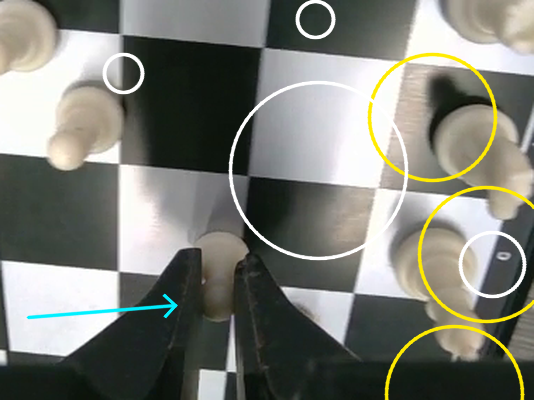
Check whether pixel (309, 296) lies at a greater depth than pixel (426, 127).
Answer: yes
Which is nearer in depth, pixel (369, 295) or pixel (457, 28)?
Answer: pixel (457, 28)
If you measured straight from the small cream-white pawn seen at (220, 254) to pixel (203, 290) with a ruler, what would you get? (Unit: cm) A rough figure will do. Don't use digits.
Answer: two centimetres
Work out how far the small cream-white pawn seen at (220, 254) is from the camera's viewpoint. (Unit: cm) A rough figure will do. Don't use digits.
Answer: fifteen centimetres
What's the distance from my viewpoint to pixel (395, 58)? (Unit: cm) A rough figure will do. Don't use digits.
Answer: fourteen centimetres
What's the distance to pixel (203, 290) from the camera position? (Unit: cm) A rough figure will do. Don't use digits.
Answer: thirteen centimetres
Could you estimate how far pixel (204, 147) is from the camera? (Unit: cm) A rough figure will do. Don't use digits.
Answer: fifteen centimetres
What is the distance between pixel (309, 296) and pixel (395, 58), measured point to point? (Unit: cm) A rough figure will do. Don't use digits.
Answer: seven centimetres
